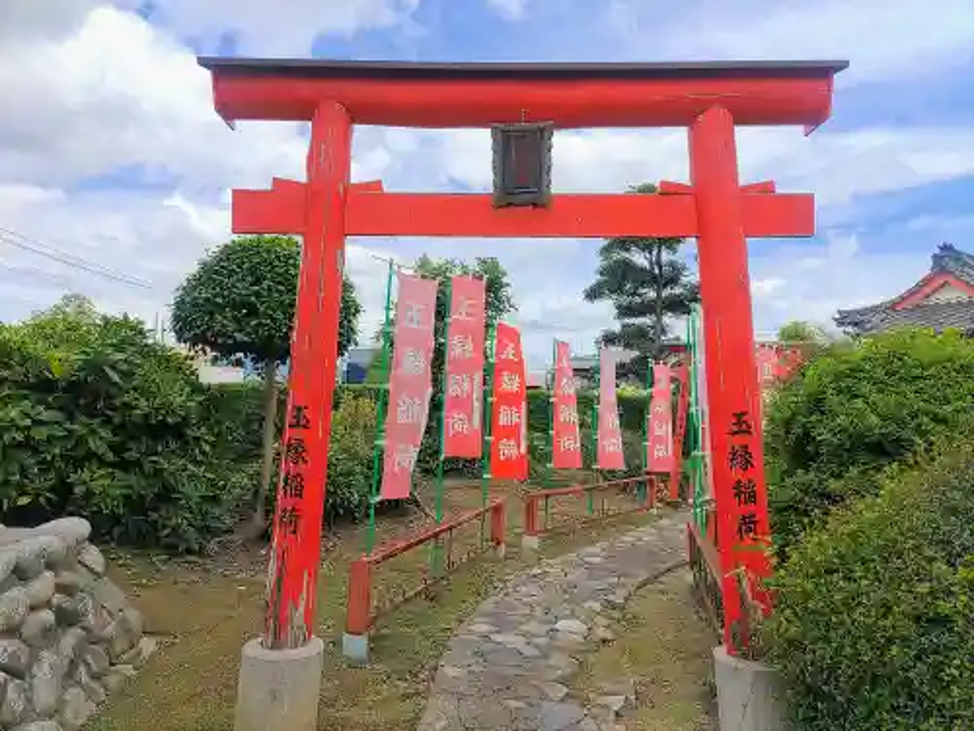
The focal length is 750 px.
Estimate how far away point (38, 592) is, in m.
4.95
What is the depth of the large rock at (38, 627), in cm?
482.4
